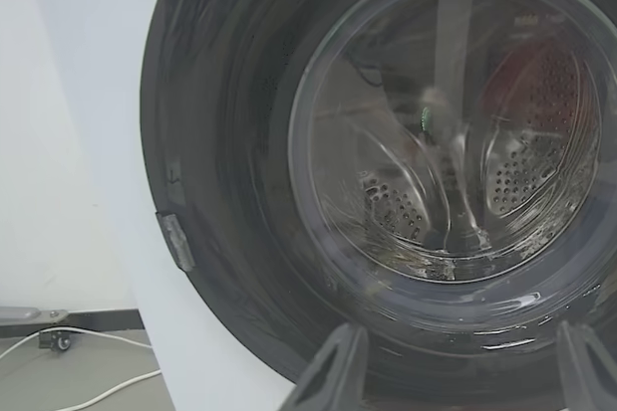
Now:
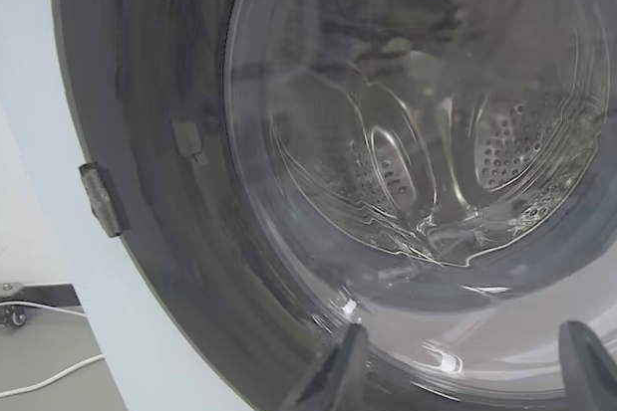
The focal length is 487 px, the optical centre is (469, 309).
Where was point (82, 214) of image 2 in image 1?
[152, 251]
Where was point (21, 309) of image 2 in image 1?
[66, 335]
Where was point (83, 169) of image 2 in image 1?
[160, 214]
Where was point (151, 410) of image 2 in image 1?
out of view
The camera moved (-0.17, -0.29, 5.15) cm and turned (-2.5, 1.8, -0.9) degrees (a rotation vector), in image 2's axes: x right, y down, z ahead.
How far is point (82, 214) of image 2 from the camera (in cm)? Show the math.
Same point in image 1: (152, 251)
Lens distortion: too large to triangulate
Depth by eye ~ 34.1 cm
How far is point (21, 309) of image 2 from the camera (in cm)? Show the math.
Same point in image 1: (66, 335)
Lens distortion: too large to triangulate
Depth by eye ~ 94.6 cm
